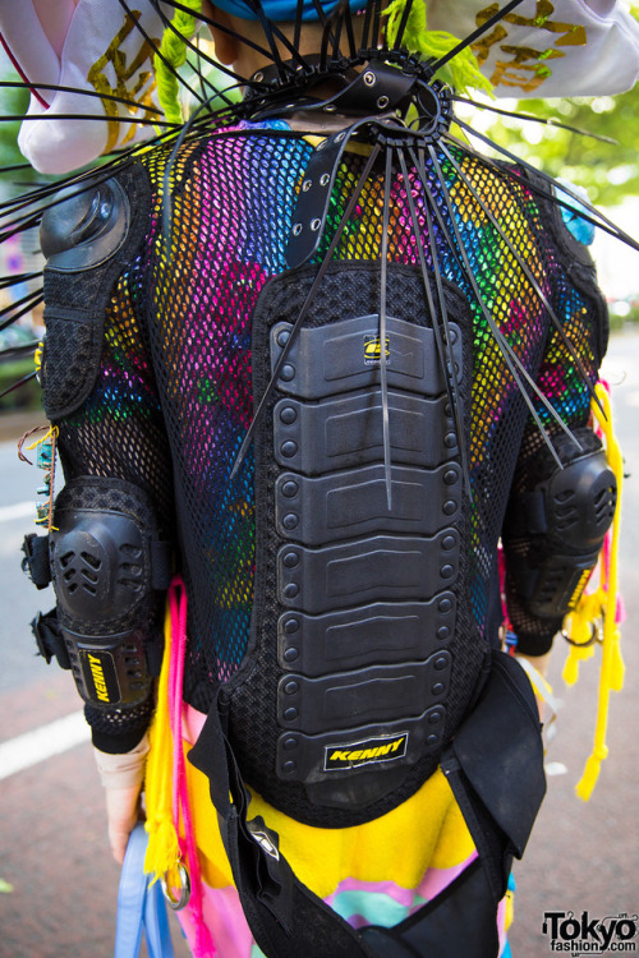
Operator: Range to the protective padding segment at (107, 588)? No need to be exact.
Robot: 101 centimeters
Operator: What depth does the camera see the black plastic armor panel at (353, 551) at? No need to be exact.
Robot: 95 centimeters
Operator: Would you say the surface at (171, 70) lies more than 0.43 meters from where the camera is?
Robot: yes
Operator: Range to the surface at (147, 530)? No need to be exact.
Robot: 102 centimeters
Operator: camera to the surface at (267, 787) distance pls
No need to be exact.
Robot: 103 centimeters
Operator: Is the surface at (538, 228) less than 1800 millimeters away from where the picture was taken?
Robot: yes
